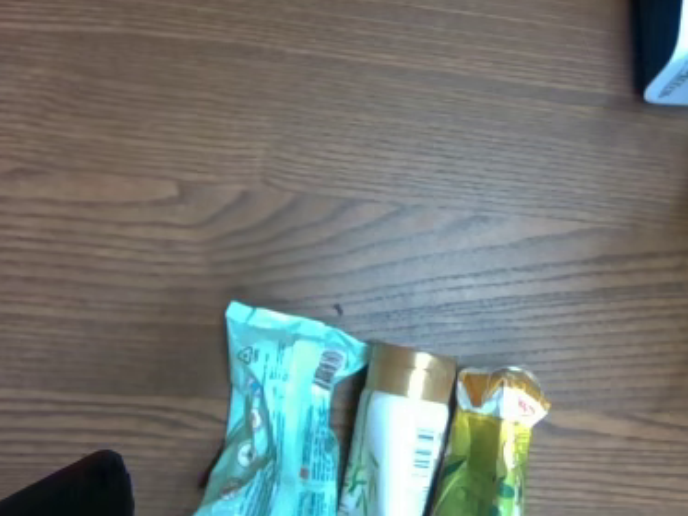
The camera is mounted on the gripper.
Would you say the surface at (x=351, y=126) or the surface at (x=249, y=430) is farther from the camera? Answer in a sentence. As for the surface at (x=351, y=126) and the surface at (x=249, y=430), the farther away is the surface at (x=351, y=126).
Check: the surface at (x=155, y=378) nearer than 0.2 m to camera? Nope
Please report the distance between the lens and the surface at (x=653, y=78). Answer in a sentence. Measured from the camera, the surface at (x=653, y=78) is 0.363 m away.
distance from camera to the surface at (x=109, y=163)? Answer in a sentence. The camera sees the surface at (x=109, y=163) at a depth of 0.365 m.
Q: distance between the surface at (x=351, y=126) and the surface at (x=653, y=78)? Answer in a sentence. The real-world distance between the surface at (x=351, y=126) and the surface at (x=653, y=78) is approximately 0.197 m.
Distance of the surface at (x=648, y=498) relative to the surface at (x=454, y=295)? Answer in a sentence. Measured point to point, the surface at (x=454, y=295) and the surface at (x=648, y=498) are 0.178 m apart.
